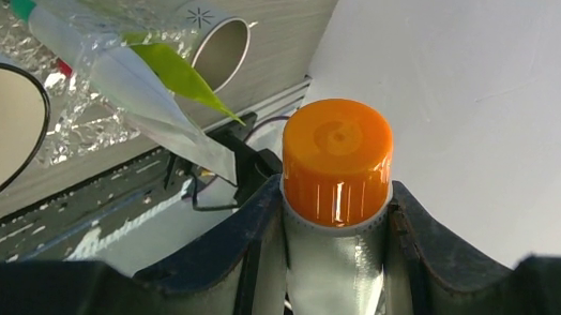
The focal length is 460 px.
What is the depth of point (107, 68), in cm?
27.2
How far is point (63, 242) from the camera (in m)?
0.489
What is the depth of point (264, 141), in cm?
87.1
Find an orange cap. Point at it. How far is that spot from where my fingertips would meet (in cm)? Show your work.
Where the fingertips would meet: at (332, 176), depth ≈ 14.9 cm
Orange cap: at (335, 131), depth ≈ 11.0 cm
Ahead = object depth − fingertip depth = 11.0 − 14.9 = -3.9 cm
Right of the fingertips ≈ 0.1 cm
Down from the fingertips ≈ -1.5 cm
Straight-line distance = √(ahead² + right² + down²) = √((-3.9)² + 0.1² + (-1.5)²) = 4.2 cm
